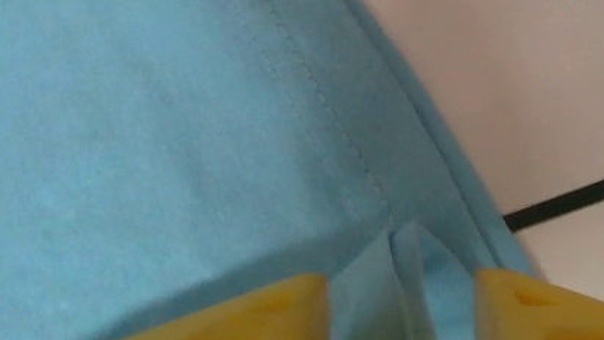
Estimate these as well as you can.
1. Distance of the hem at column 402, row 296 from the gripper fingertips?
0.3 inches.
